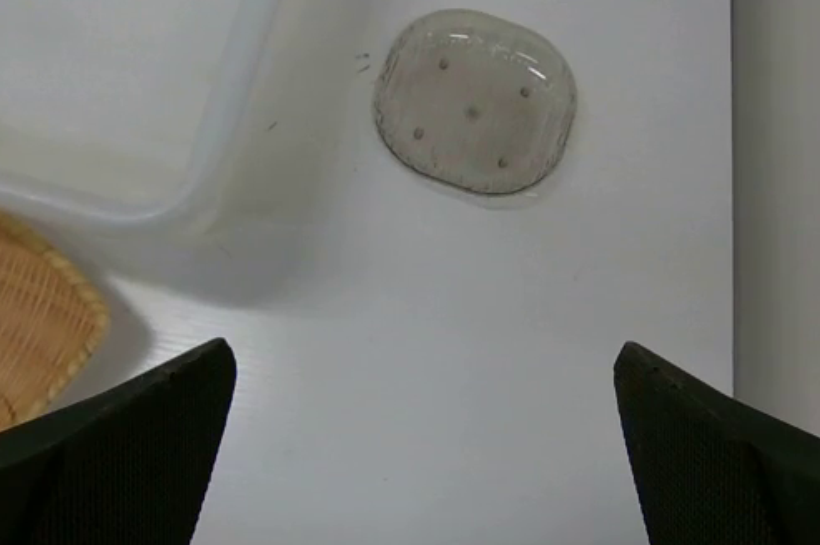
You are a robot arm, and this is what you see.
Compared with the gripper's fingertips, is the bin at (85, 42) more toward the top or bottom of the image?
top
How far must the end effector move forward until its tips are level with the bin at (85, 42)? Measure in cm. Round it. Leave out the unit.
34
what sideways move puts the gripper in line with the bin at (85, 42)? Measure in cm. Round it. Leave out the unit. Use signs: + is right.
-26
